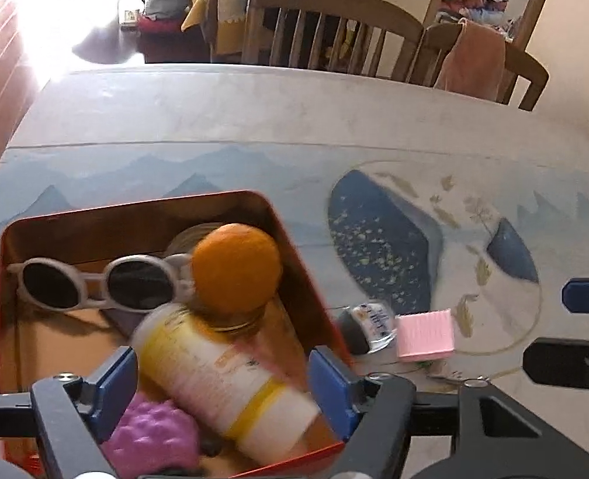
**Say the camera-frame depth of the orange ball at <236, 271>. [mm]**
240 mm.

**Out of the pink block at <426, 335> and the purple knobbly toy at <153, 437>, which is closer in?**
The purple knobbly toy.

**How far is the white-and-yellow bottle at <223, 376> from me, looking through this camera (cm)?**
22 cm.

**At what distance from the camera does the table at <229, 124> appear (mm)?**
464 mm.

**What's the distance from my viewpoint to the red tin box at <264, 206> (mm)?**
301 mm.

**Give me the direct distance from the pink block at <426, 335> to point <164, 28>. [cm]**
240 cm.

